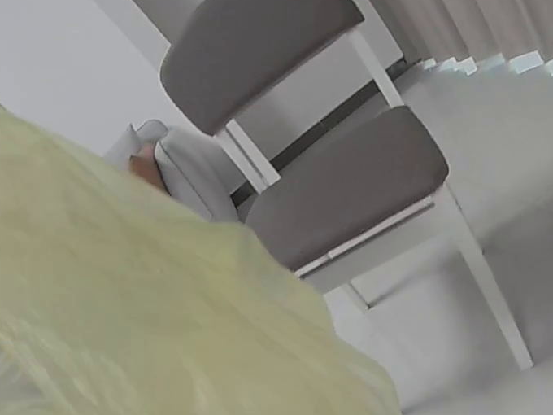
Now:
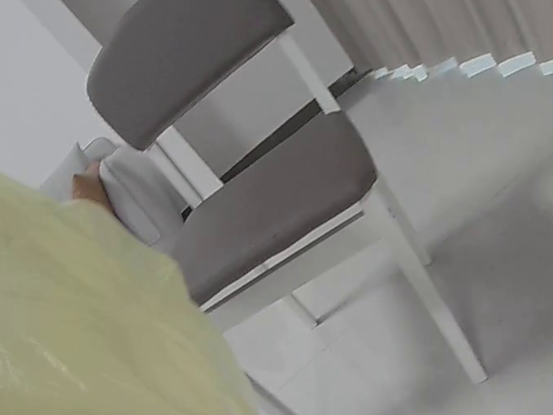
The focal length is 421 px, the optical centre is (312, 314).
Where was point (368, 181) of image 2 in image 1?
[440, 175]
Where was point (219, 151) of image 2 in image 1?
[270, 134]
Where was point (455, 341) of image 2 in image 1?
[506, 328]
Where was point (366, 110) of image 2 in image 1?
[415, 100]
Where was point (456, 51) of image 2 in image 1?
[505, 47]
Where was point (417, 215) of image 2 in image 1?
[469, 206]
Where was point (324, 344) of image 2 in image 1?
[374, 328]
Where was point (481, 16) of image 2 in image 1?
[531, 14]
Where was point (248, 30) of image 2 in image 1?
[320, 25]
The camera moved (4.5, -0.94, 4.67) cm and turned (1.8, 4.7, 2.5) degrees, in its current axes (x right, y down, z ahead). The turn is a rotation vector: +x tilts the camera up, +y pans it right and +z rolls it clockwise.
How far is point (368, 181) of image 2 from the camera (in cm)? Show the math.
Same point in image 1: (440, 175)
Lens distortion: too large to triangulate
Depth by eye: about 46.5 cm
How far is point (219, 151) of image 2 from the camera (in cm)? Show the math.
Same point in image 1: (270, 134)
Lens distortion: too large to triangulate
Depth by eye: about 238.7 cm
